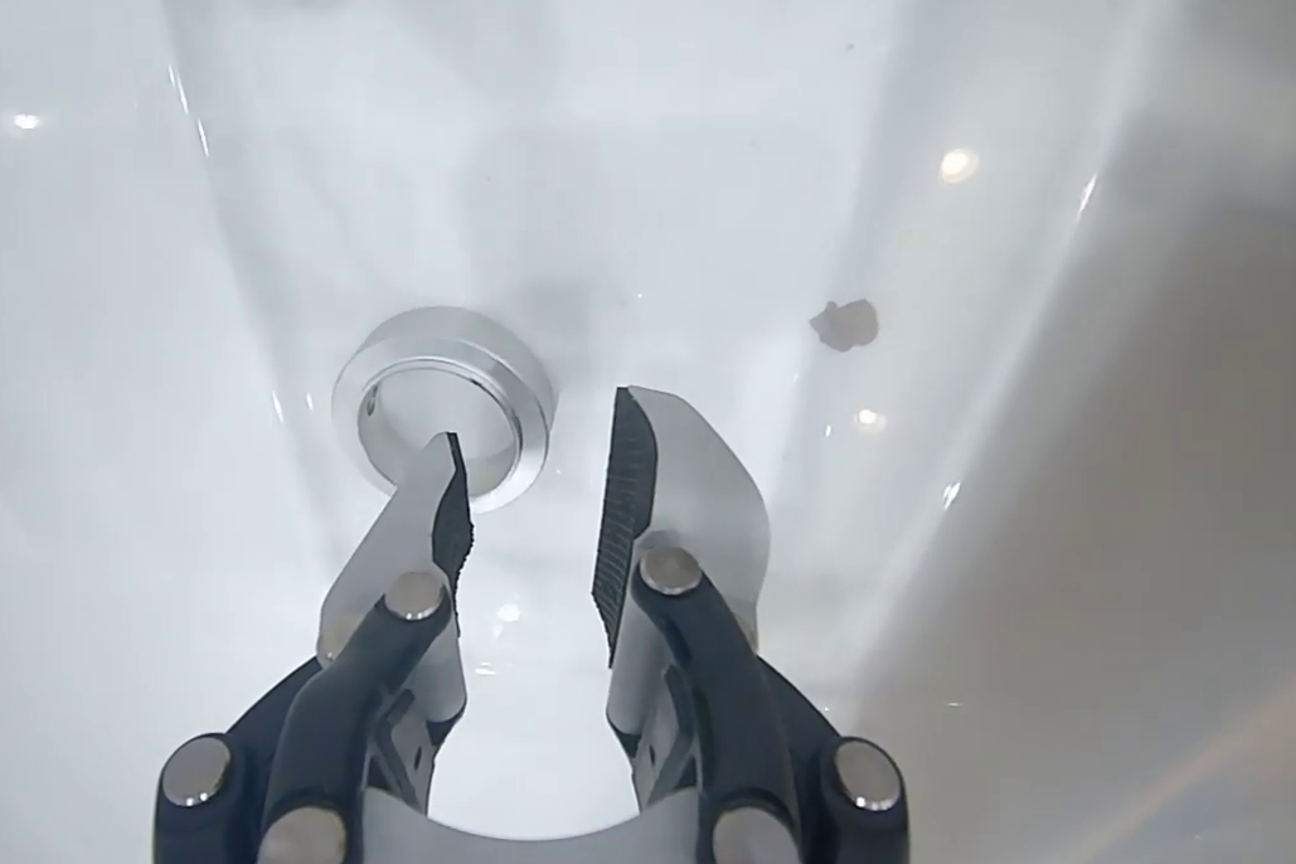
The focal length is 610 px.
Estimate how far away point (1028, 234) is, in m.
0.12
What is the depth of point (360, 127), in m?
0.12
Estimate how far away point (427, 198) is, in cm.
12.8
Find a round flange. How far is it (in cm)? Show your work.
Location: (433, 370)
Opposite edges: (337, 382), (551, 426)
Size in the image = √((551 - 337)² + (426 - 382)²) = 218 px
Physical size ≈ 5.3 cm
Depth = focal length × physical size / size in the image = 610 × 5.3 / 218 = 14.8 cm
